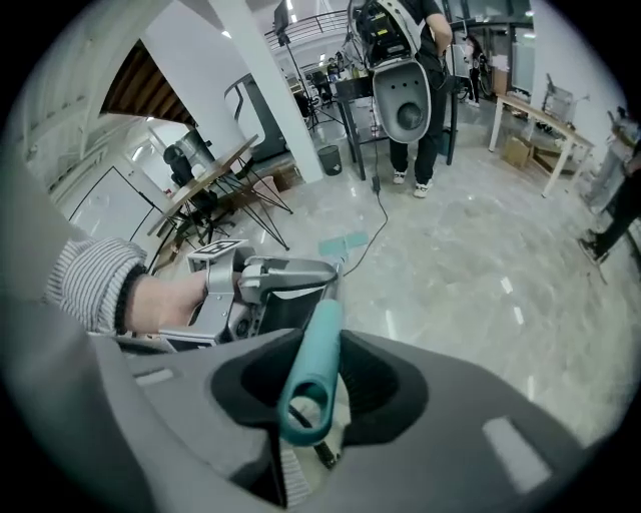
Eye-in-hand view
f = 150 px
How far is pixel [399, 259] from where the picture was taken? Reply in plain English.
It's roughly 0.8 m from the lens.

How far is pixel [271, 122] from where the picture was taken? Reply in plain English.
It's roughly 1.4 m from the lens.

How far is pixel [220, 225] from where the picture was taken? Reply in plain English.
It's roughly 1.8 m from the lens.

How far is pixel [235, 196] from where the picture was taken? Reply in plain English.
It's roughly 1.7 m from the lens.

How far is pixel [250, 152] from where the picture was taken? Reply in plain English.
It's roughly 1.7 m from the lens.

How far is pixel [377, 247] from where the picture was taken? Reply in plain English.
It's roughly 0.9 m from the lens.

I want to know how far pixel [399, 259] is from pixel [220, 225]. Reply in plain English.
The distance is about 2.1 m.

